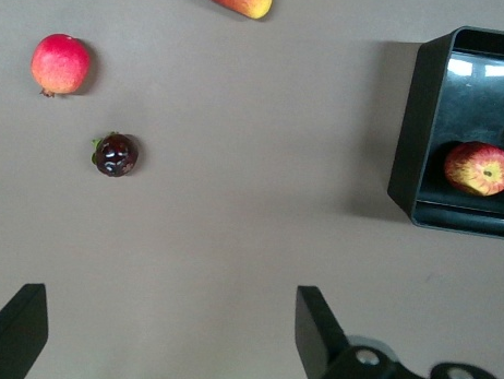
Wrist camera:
### Width of the larger pinkish-red fruit at (59, 67) greater than 4.7 cm?
Yes

### Estimate the distance from the camera to the black tray. I need it in centimetres. Digits only.
58.5

